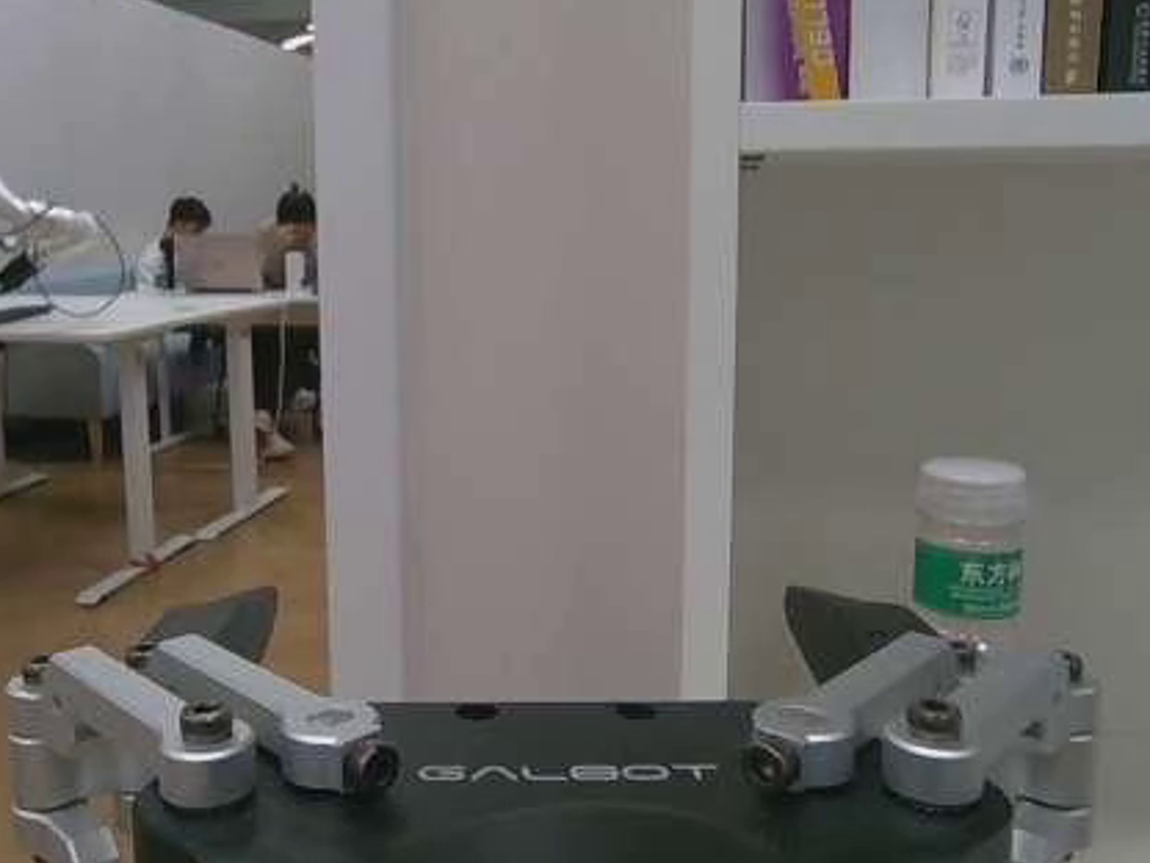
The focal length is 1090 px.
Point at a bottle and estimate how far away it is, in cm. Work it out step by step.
Position in the image: (974, 502)
Endpoints: (915, 550), (1025, 556)
Span in pixels = sqrt((1025 - 915)^2 + (556 - 550)^2) = 110 px
Physical span ≈ 4.2 cm
Distance = focal length * physical span / span in pixels = 1090 * 4.2 / 110 = 41.6 cm
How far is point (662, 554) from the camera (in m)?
0.69
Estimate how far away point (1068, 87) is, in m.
0.42
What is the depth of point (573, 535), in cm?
70.4
